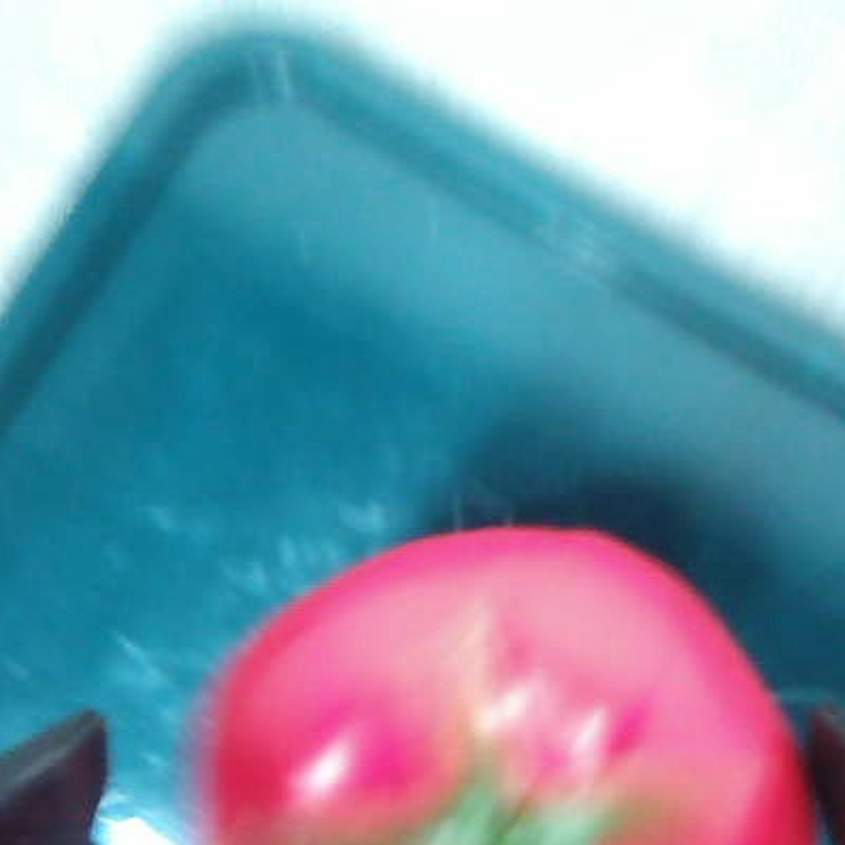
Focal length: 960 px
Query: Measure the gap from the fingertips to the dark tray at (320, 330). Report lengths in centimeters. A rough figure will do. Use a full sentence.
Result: The straight-line distance between the gripper tips and the dark tray at (320, 330) is 9 cm.
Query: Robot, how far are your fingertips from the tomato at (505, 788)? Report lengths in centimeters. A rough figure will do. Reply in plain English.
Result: Straight-line range from the fingertips to the tomato at (505, 788): 2 cm.
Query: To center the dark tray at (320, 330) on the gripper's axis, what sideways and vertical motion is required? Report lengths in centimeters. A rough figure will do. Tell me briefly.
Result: Move the gripper 3 cm left and 4 cm up.
